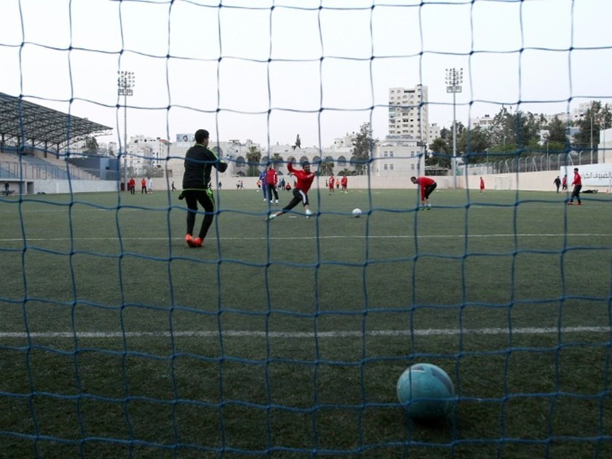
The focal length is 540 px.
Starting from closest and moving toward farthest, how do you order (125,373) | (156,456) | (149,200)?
1. (156,456)
2. (125,373)
3. (149,200)

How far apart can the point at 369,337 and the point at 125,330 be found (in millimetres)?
1780

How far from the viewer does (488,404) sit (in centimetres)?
285

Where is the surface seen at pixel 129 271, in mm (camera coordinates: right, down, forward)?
(-2120, 505, 6480)

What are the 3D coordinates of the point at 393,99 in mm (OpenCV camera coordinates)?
(786, -1170, 4897)

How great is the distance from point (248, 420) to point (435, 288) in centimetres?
324

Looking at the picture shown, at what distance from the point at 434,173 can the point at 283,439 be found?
59.2 meters

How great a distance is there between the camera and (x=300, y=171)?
13.1 m

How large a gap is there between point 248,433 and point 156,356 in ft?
2.89

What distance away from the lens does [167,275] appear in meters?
6.09

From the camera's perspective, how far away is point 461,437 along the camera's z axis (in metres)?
2.55

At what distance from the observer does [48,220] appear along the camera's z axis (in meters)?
14.7

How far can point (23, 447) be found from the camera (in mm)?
2427

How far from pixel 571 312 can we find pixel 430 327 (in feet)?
4.18

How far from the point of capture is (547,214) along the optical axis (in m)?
16.1

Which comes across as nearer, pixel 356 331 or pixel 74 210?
pixel 356 331

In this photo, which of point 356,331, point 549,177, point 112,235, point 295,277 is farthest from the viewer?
point 549,177

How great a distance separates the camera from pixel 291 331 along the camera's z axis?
399cm

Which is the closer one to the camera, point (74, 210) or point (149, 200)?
point (74, 210)

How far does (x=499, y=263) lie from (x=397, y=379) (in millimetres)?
4282

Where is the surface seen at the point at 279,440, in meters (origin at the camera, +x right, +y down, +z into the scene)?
(-0.12, 0.98, 2.52)

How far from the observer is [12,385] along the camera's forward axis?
3015mm

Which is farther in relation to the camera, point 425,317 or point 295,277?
point 295,277
